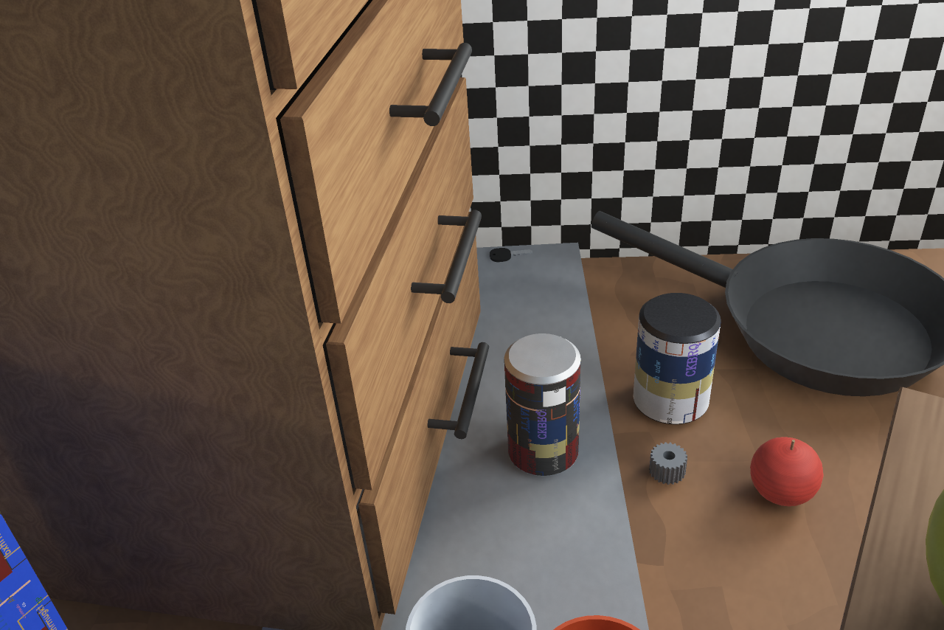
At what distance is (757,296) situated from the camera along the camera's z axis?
39.74 inches

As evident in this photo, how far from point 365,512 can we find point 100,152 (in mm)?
303

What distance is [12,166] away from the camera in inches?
18.63

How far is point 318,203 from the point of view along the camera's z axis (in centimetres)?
47.4

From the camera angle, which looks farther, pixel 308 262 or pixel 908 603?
pixel 308 262

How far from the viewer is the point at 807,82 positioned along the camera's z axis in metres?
1.16

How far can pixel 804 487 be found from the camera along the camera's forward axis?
74.9cm

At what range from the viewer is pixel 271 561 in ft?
2.15

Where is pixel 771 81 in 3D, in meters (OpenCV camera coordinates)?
(0.388, -0.303, 1.163)

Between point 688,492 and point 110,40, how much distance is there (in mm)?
600

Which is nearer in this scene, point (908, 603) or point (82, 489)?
point (908, 603)

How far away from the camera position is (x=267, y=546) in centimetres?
64.6

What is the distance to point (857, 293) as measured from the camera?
100.8 centimetres

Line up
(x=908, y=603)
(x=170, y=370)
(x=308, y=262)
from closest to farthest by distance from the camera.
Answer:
(x=908, y=603), (x=308, y=262), (x=170, y=370)

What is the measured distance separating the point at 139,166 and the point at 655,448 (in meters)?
0.53

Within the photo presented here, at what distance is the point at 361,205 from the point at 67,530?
358mm

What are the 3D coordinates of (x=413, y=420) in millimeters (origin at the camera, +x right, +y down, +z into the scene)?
(-47, 85, 719)
